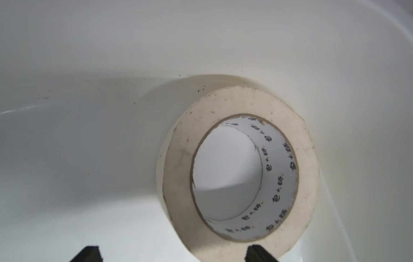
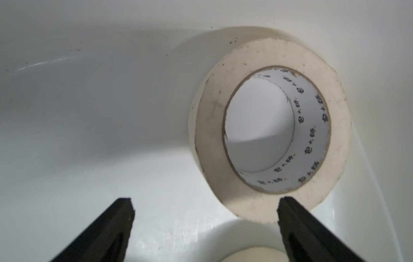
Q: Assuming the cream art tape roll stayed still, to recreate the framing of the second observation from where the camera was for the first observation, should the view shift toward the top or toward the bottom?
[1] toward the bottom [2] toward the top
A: [1]
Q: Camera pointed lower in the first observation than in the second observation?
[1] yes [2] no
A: [2]
